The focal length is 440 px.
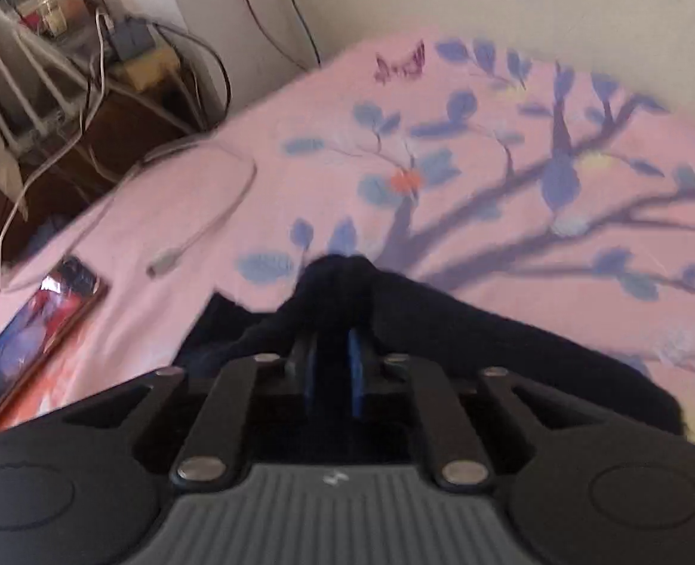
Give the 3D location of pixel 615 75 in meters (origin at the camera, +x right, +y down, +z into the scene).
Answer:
(0.254, -0.191, 0.333)

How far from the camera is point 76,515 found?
0.045 metres

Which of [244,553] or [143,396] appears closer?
[244,553]

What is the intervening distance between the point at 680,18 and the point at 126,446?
0.423 metres

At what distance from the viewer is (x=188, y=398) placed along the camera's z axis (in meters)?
0.085

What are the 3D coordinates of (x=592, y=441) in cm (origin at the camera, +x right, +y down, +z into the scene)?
(4.0, 2.7, 6.2)

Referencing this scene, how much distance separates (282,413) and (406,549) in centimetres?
5.0

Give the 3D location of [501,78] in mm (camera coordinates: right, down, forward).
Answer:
(166, -217, 424)

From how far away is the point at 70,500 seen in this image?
0.047 meters

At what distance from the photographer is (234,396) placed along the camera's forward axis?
0.265ft

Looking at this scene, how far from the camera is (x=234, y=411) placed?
0.247ft

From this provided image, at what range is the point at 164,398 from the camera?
78 mm

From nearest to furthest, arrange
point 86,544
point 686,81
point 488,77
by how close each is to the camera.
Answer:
point 86,544 < point 686,81 < point 488,77

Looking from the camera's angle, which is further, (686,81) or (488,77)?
(488,77)

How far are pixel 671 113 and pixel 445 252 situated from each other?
0.256 meters

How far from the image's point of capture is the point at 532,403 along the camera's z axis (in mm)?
82

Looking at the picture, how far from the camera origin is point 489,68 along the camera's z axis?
17.03 inches

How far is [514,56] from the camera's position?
413 millimetres

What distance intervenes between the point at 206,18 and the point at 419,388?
0.598 metres

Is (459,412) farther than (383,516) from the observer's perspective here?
Yes

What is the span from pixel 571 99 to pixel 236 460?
0.441 m

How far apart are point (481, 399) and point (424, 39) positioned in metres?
0.516

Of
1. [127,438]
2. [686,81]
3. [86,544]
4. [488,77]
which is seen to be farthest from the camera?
[488,77]
